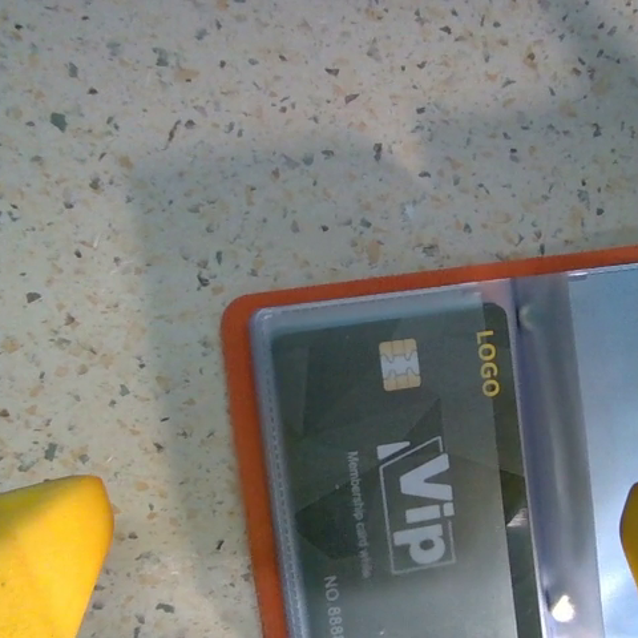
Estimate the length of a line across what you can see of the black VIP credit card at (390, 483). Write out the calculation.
Actual size ≈ 5.4 cm
Opposite edges: (289, 495), (522, 469)
Apparent size = √((522 − 289)² + (495 − 469)²) = 234 px
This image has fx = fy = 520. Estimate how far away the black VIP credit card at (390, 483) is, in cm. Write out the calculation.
Depth = focal length × actual size / apparent size = 520 × 5.4 / 234 = 12.0 cm
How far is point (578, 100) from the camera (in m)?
0.13
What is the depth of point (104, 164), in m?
0.12
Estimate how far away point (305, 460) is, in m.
0.12
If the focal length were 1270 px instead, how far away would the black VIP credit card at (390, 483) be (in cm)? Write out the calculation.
Depth = focal length × actual size / apparent size = 1270 × 5.4 / 234 = 29.3 cm
